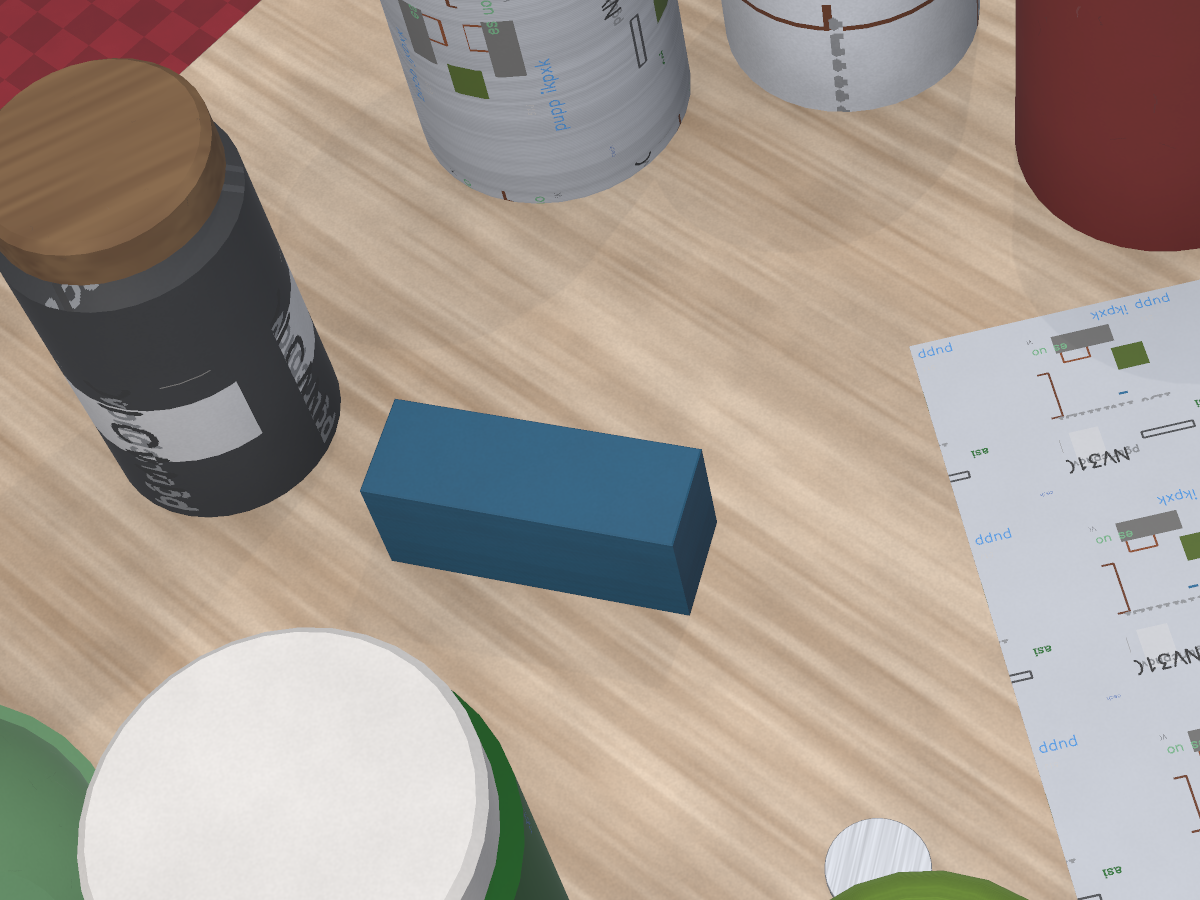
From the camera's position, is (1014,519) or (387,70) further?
(387,70)

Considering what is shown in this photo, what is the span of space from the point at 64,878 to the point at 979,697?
21.7 centimetres

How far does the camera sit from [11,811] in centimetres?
54.6

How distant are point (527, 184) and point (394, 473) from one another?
0.349ft

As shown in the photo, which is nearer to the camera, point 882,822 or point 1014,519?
point 882,822

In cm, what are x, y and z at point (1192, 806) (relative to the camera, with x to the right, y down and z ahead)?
(13.2, 8.0, 52.1)

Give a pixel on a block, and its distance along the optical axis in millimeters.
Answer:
[542, 505], 546 millimeters

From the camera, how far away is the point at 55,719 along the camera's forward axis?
1.889 ft

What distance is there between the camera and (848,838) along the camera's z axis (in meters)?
0.527

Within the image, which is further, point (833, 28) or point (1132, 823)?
point (833, 28)

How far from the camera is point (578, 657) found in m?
0.563

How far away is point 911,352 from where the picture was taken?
1.952 feet

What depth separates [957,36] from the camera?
0.626 m

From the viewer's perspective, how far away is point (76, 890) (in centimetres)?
54.0

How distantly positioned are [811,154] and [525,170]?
79 mm

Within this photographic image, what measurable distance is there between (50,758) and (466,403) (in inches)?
5.69

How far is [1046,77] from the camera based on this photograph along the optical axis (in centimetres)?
57.1

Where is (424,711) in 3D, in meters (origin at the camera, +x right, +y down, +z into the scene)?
(-0.032, 0.048, 0.431)

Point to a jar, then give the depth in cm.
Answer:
[162, 287], 51.6 cm
